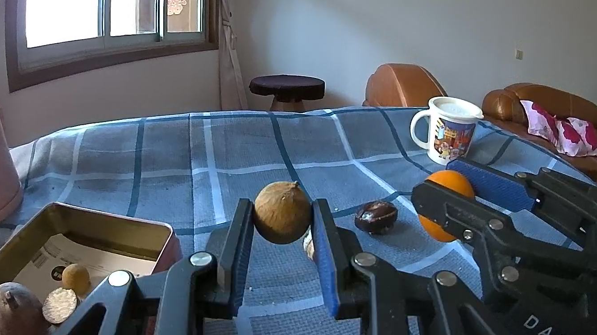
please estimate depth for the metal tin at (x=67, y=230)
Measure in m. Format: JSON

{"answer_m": 0.20}

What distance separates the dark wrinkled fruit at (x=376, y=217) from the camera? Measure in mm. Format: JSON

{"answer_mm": 248}

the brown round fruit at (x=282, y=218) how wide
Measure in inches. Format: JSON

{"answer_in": 1}

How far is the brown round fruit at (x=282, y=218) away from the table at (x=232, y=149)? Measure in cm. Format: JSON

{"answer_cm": 28}

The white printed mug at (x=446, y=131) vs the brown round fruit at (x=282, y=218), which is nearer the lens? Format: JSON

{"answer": "brown round fruit"}

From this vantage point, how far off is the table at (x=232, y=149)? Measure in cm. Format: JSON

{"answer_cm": 38}

